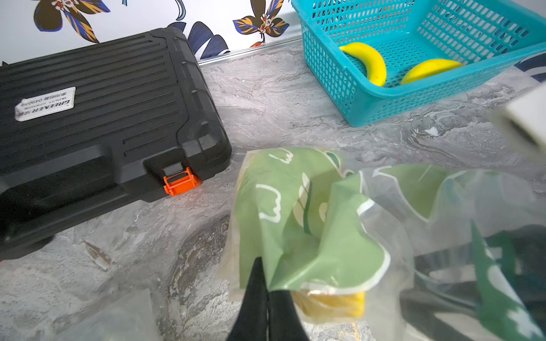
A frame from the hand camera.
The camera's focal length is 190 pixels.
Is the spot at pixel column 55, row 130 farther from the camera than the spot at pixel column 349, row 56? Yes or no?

No.

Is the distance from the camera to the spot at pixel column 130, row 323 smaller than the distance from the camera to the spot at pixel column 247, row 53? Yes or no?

Yes.

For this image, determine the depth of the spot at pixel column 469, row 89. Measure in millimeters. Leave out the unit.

356

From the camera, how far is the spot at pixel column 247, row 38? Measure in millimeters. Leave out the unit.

435

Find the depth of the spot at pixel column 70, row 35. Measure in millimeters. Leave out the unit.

332

